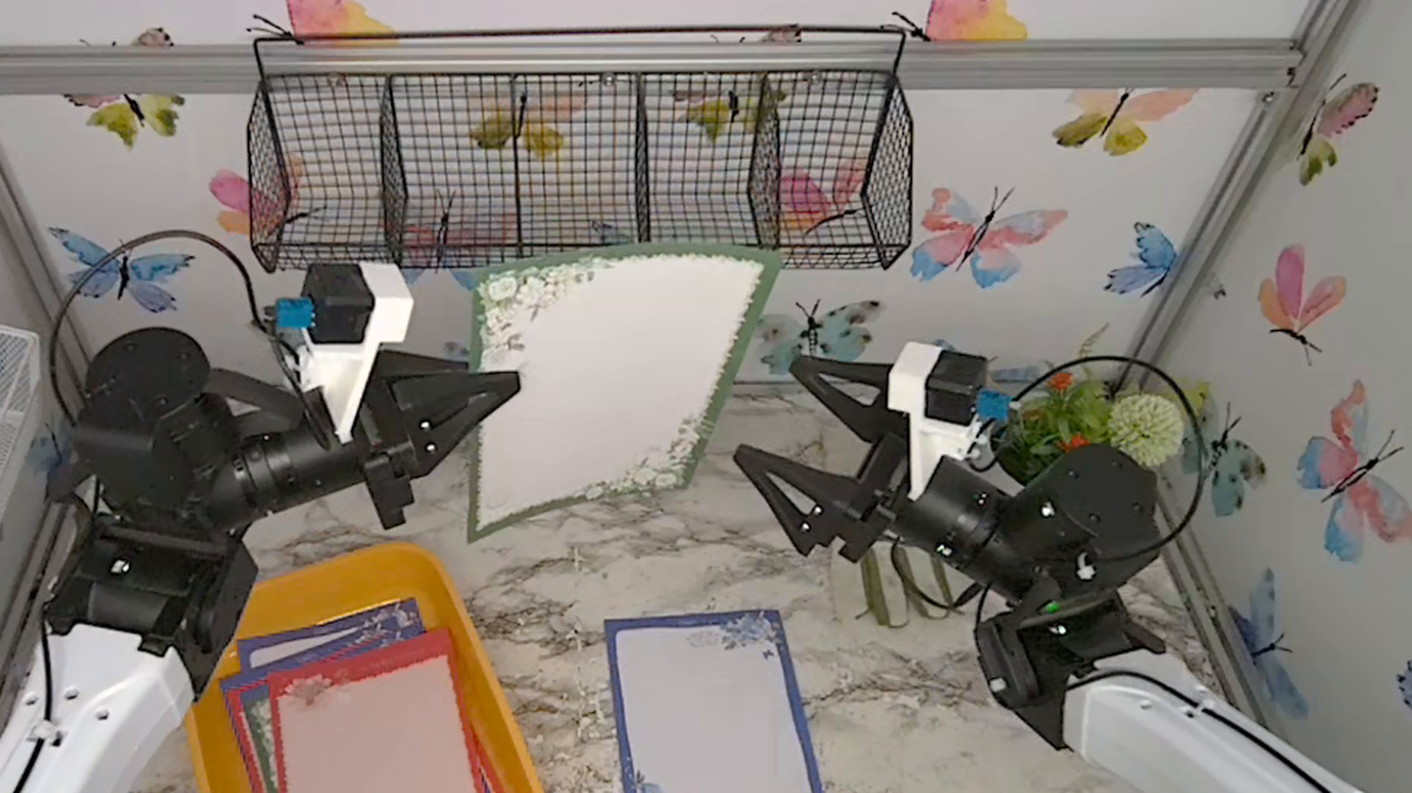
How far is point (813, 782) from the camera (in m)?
0.94
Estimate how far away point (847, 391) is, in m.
1.25
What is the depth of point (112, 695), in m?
0.49
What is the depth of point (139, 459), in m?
0.49
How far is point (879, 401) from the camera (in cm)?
70.6
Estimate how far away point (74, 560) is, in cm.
55.5
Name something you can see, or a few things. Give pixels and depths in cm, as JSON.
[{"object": "yellow plastic storage tray", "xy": [383, 578], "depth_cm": 99.9}, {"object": "red stationery paper", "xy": [368, 743], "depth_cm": 130.1}, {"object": "stack of stationery papers", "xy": [361, 745], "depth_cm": 129.5}]
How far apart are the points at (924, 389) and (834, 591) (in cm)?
48.6
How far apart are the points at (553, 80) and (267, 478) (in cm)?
53.6
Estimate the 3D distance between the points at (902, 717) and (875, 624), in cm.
9.5
